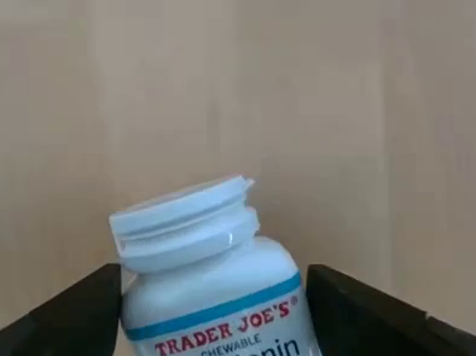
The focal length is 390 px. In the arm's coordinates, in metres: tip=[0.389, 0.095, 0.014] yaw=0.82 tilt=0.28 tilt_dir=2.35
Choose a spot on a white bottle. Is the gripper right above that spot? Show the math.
White bottle: pixel (216, 324)
Going straight down, the gripper lands at: (223, 283)
Gap right in the image: about -0.004 m
Gap up in the image: about -0.003 m
Image right, in the arm's axes = (cos(yaw), sin(yaw)) = (cos(0.82), sin(0.82)) = (0.682, 0.731)
Image up, in the arm's axes = (-sin(yaw), cos(yaw)) = (-0.731, 0.682)
Move = gap right * image right + gap up * image up = -0.004 * (0.682, 0.731) + (-0.003) * (-0.731, 0.682) = (-0.001, -0.005) m
Target = tip + move = (0.389, 0.095) + (-0.001, -0.005) = (0.388, 0.090) m
Length of the move = sqrt((-0.001)^2 + (-0.005)^2) = 0.005 m
Lined up (within 0.02 m)? 0.005 < 0.02, so yes
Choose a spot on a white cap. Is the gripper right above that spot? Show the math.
White cap: pixel (181, 227)
Going straight down, the gripper lands at: (223, 283)
Gap right in the image: about -0.011 m
Gap up in the image: about 0.018 m
Image right, in the arm's axes = (cos(yaw), sin(yaw)) = (cos(0.82), sin(0.82)) = (0.682, 0.731)
Image up, in the arm's axes = (-sin(yaw), cos(yaw)) = (-0.731, 0.682)
Move = gap right * image right + gap up * image up = -0.011 * (0.682, 0.731) + 0.018 * (-0.731, 0.682) = (-0.021, 0.004) m
Target = tip + move = (0.389, 0.095) + (-0.021, 0.004) = (0.368, 0.099) m
Length of the move = sqrt((-0.021)^2 + 0.004^2) = 0.021 m
Lined up (within 0.02 m)? 0.021 >= 0.02, so no
